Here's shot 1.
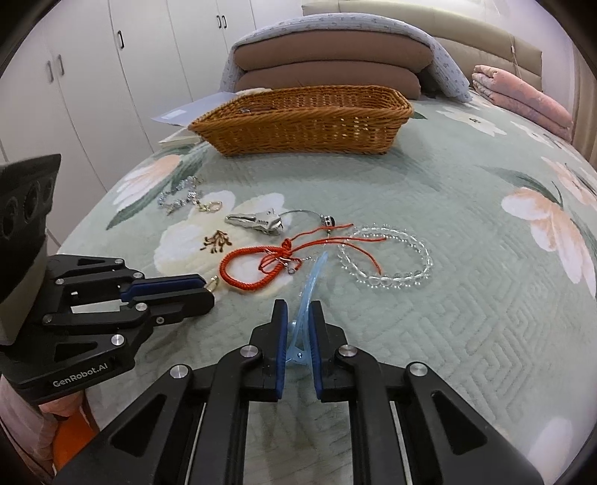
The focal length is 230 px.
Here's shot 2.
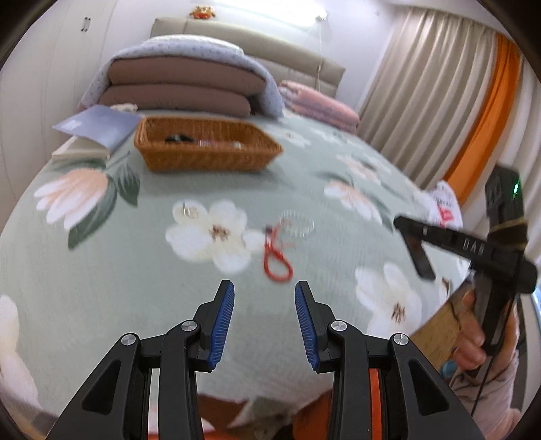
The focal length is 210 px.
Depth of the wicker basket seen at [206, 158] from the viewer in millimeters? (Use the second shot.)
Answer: around 339 mm
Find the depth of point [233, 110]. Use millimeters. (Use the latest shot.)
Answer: around 714 mm
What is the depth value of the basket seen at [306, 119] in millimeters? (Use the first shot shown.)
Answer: around 216 mm
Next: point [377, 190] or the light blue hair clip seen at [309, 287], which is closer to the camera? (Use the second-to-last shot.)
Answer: the light blue hair clip seen at [309, 287]
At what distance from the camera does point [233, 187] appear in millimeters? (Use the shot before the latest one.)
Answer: around 236 mm
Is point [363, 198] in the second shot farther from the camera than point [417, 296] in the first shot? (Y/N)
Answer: Y
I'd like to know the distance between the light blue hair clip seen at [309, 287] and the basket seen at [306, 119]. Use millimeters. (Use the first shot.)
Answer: around 178 mm
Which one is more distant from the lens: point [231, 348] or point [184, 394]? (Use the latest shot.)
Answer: point [231, 348]
